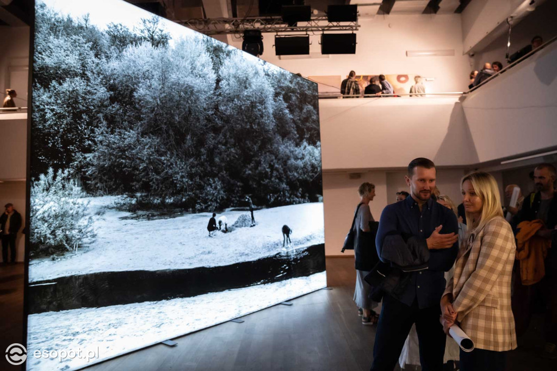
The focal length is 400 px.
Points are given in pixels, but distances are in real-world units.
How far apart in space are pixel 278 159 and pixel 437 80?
822cm

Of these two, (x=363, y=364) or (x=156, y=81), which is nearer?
(x=363, y=364)

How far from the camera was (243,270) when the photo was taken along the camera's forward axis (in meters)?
5.28

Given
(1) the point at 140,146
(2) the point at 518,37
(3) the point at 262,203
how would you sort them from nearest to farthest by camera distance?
(1) the point at 140,146
(3) the point at 262,203
(2) the point at 518,37

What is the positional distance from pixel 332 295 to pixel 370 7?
8.57m

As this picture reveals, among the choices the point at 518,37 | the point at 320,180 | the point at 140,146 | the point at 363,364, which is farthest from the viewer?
the point at 518,37

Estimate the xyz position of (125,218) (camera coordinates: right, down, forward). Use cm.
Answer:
(-151, 33, 393)

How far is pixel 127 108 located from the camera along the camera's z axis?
402 centimetres

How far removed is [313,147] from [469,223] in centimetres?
485

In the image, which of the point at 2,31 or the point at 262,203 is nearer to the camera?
the point at 2,31

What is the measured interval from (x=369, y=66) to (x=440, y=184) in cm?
411

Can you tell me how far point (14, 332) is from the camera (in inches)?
178

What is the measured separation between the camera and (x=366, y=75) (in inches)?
475

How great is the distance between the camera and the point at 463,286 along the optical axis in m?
1.98

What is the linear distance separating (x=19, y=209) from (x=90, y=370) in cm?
230

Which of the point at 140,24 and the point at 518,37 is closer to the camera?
the point at 140,24

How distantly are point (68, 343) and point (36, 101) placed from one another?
6.73 ft

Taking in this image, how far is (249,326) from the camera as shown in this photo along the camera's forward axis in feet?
15.8

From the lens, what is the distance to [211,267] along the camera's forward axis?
483 cm

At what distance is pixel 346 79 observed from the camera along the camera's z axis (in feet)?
33.1

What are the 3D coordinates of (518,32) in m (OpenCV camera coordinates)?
(6.49, -4.15, 10.77)

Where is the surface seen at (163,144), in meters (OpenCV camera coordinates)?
(-1.26, -0.45, 4.37)

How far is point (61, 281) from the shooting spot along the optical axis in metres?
3.39
